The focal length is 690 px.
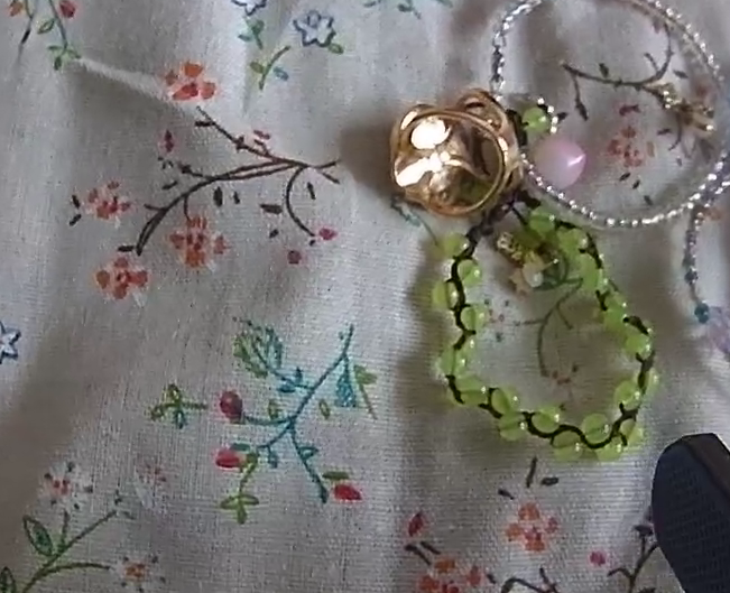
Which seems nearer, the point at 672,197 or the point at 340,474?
the point at 340,474

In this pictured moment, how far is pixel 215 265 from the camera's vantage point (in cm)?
16.9

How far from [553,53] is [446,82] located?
2.9 centimetres

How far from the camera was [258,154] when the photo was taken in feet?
0.58

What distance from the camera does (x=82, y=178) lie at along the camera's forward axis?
0.565 ft

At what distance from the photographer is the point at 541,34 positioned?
7.62 inches

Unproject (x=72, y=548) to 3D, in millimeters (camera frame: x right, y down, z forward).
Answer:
(-56, 50, 148)

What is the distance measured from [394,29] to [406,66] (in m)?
0.01

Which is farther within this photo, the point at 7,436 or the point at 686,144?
the point at 686,144

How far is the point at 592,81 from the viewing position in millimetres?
190

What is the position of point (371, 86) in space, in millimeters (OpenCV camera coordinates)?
(2, -48, 185)

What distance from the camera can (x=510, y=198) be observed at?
18.1 centimetres

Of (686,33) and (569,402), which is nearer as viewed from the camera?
(569,402)

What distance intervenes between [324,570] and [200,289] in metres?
0.06

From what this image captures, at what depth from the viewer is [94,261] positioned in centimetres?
16.8

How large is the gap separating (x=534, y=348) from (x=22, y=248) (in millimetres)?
111

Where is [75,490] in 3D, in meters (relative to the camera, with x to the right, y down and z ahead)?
(-0.056, 0.039, 0.151)

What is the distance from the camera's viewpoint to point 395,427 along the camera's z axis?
0.541 feet

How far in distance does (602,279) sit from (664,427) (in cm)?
3.5

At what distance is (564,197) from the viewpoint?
0.18 metres

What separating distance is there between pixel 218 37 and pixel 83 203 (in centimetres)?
5.0
